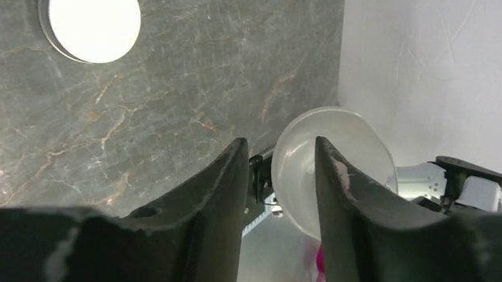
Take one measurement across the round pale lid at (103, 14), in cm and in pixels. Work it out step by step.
Physical span ≈ 7.8 cm
Endpoints: (48, 14), (140, 14)
Span in the image = 140 - 48 = 92 px
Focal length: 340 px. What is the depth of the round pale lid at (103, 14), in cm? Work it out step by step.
Distance = focal length * physical span / span in the image = 340 * 7.8 / 92 = 28.8 cm
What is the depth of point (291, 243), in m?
0.755
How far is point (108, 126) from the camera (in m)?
0.327
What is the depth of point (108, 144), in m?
0.330
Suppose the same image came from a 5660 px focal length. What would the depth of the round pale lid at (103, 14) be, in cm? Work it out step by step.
Distance = focal length * physical span / span in the image = 5660 * 7.8 / 92 = 479.9 cm
